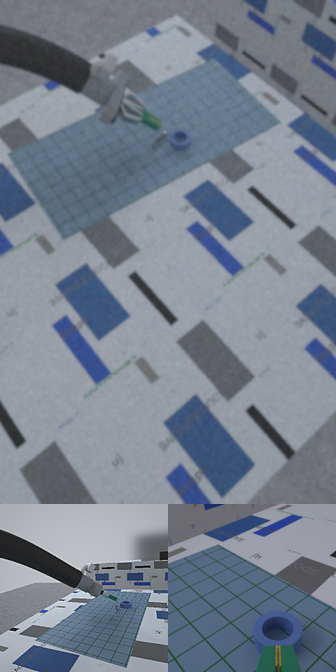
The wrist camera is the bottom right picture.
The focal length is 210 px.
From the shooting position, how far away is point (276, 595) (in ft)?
0.93

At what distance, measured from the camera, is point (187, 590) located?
1.018 feet

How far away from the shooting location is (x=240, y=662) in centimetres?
20.8

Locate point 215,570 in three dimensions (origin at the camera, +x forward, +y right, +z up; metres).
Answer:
(0.346, -0.057, 0.027)

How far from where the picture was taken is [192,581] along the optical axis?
0.33 m

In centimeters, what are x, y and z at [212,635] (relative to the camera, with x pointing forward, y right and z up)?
(24.0, -4.3, -5.2)

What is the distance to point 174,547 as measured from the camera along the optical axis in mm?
428

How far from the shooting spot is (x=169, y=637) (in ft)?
0.80

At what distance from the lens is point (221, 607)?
0.27 m

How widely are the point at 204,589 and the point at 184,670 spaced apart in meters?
0.13

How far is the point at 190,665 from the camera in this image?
21.2 cm

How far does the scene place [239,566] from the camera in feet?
1.15

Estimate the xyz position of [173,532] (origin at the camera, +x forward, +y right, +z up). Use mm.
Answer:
(606, -210, 151)
